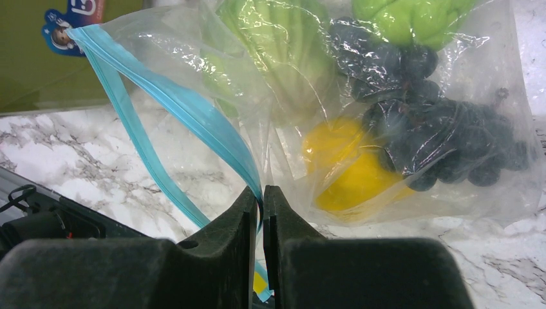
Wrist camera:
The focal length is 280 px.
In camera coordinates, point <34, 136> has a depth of 43.5 centimeters.
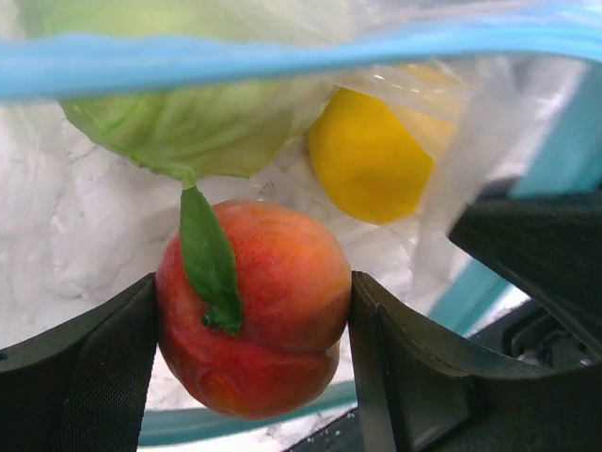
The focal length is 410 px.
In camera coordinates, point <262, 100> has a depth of 11.5 centimeters.
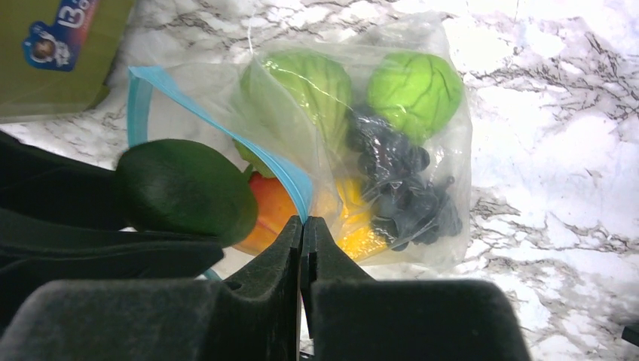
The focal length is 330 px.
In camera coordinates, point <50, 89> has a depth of 24.5 centimeters.
